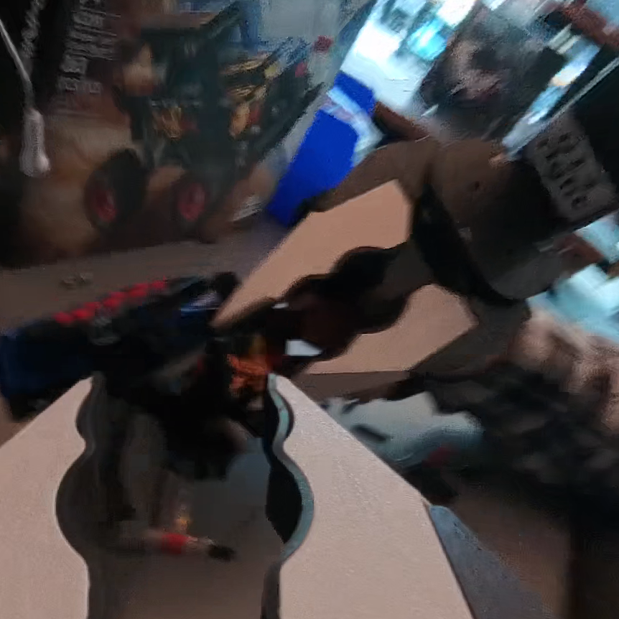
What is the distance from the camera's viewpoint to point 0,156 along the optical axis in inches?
11.87

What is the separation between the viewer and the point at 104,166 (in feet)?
1.116

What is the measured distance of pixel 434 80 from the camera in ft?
6.391

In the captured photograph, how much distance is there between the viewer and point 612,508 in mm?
418

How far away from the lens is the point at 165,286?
21.9 cm

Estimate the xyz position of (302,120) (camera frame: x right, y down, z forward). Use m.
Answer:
(-0.015, -0.136, 0.491)

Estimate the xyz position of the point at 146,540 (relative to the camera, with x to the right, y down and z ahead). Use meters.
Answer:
(-0.054, 0.076, 0.174)

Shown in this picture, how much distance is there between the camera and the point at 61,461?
0.303 feet

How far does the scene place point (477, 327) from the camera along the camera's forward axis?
26.1 cm

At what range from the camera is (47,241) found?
0.336m

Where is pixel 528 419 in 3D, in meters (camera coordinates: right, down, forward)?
(0.127, 0.071, 0.381)

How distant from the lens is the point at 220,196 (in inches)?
18.27
